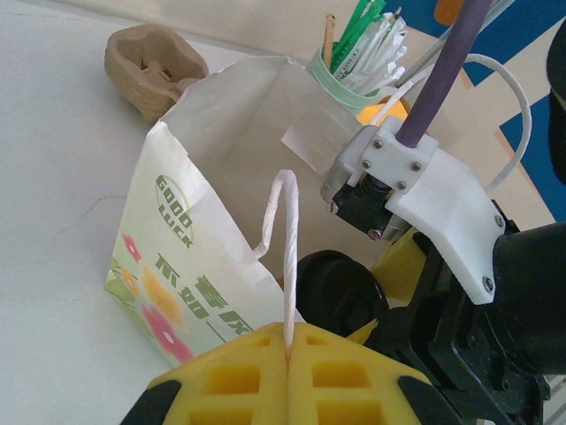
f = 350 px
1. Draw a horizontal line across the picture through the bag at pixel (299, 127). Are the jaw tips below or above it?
below
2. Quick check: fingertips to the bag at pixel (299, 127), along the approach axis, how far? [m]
0.188 m
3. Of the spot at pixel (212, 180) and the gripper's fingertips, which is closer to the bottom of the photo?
the gripper's fingertips
